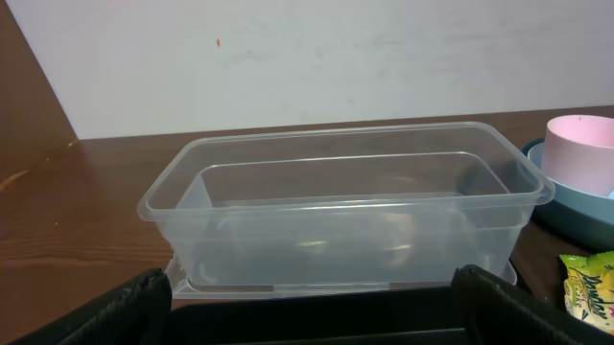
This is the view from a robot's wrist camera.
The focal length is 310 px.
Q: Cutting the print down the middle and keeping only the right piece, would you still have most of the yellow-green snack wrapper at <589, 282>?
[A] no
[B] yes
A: B
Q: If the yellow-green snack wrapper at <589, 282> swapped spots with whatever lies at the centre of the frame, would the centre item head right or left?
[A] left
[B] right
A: B
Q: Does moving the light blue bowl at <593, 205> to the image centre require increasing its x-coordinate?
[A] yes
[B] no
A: B
